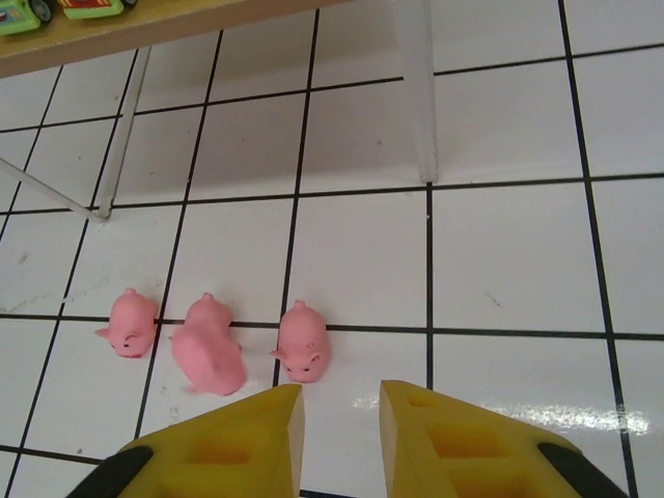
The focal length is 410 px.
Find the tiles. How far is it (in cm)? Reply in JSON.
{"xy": [498, 259], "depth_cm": 26.1}
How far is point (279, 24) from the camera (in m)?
0.385
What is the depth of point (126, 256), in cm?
34.1
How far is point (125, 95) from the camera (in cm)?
41.4
